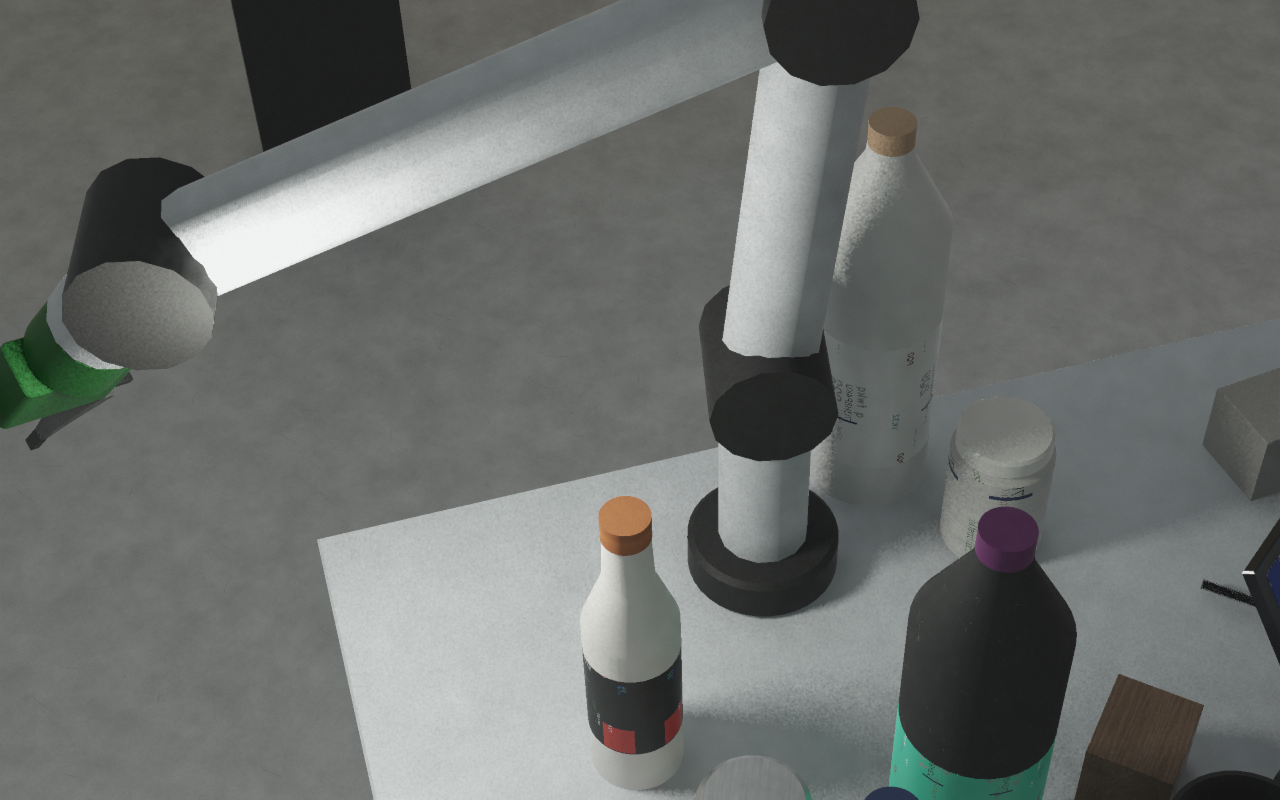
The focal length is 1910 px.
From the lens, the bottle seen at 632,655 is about 1.11 meters away.
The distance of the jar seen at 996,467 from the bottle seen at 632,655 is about 0.30 meters.
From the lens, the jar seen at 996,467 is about 1.26 meters away.
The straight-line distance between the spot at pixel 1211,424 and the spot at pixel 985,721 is 0.48 meters.
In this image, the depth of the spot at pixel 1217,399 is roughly 1.37 meters.
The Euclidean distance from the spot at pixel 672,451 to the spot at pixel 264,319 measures 0.65 meters.
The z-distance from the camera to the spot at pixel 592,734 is 1.20 meters.
